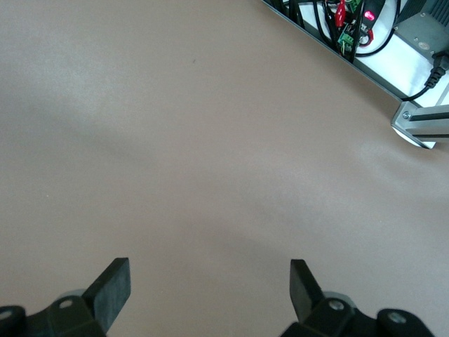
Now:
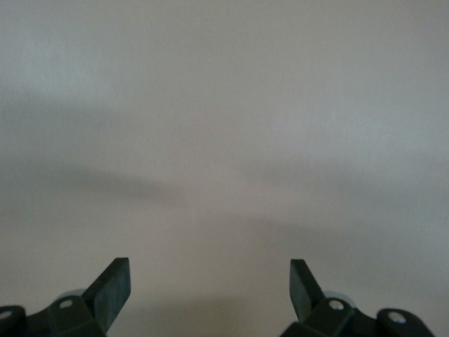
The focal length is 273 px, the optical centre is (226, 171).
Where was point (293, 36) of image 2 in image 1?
[341, 220]
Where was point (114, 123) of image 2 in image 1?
[193, 256]
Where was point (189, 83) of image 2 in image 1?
[259, 239]
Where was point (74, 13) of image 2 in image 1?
[189, 171]
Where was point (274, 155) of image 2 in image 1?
hidden
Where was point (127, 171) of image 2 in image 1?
[191, 294]
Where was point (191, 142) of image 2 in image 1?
[247, 281]
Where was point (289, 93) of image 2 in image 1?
[328, 259]
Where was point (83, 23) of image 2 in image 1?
[194, 179]
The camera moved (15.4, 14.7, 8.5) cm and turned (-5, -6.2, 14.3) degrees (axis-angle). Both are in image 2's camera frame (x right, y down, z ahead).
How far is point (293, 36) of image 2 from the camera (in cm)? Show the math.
Match in image 1: (341, 220)
Lens distortion: small
With the camera's turn undone = (341, 220) rotated by (5, 6.2, -14.3) degrees = (382, 163)
Parallax in y = 163 - 36 = 127 px
Pixels from centre = 163 - 171 = -8 px
Depth = (focal length * move down - pixels from centre * move ahead) / parallax = (273 * 14.7 - (-8) * 8.5) / 127 = (4013.1 - (-68)) / 127 = 4081.1 / 127 = 32.1 cm
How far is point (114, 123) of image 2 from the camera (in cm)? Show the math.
Match in image 1: (193, 256)
Lens distortion: small
With the camera's turn undone = (193, 256) rotated by (5, 6.2, -14.3) degrees = (241, 232)
Parallax in x = 241 - 114 = 127 px
Pixels from centre = 241 - 226 = 15 px
Depth = (focal length * move right - pixels from centre * move ahead) / parallax = (273 * 15.4 - 15 * 8.5) / 127 = (4204.2 - 127.5) / 127 = 4076.7 / 127 = 32.1 cm
